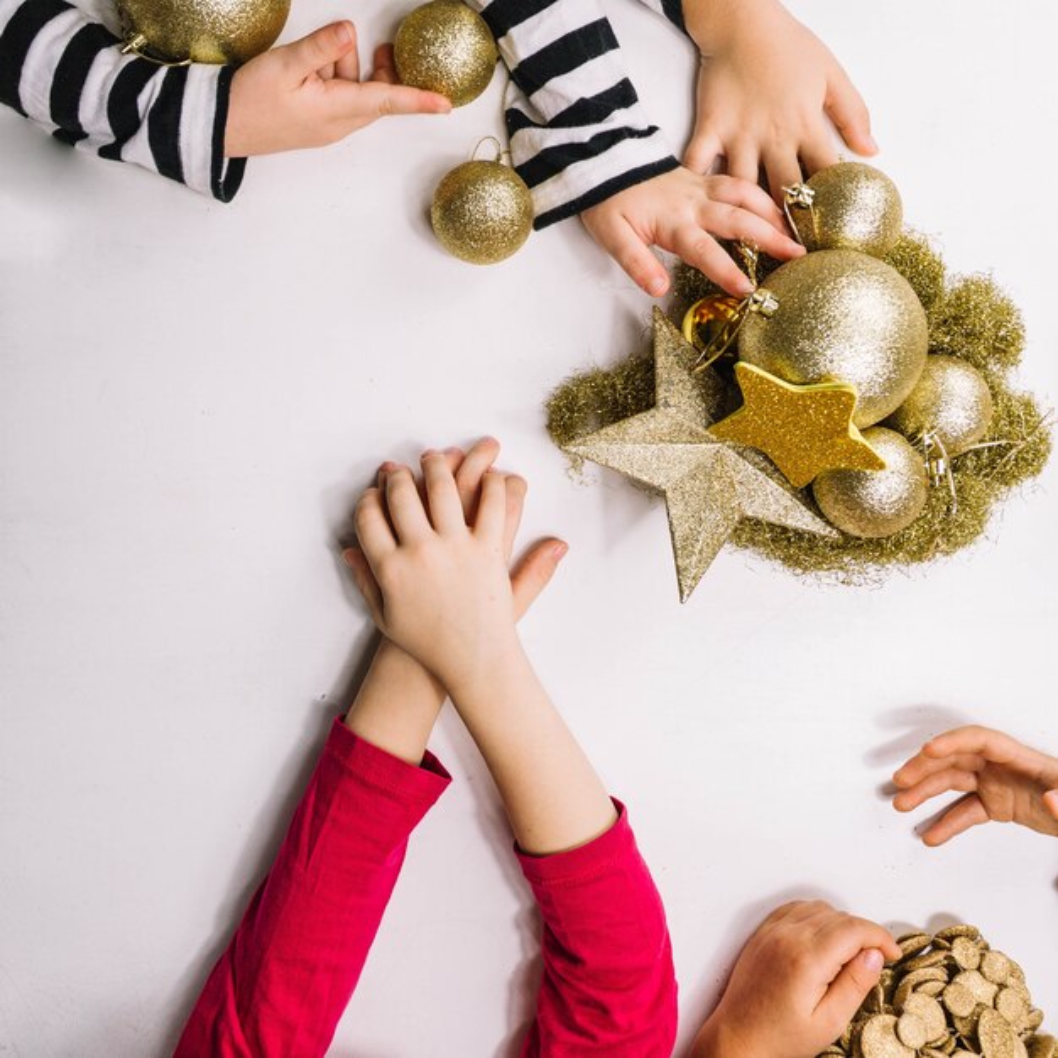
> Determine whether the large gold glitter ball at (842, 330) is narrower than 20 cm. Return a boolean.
true
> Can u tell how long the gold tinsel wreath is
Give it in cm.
29.7
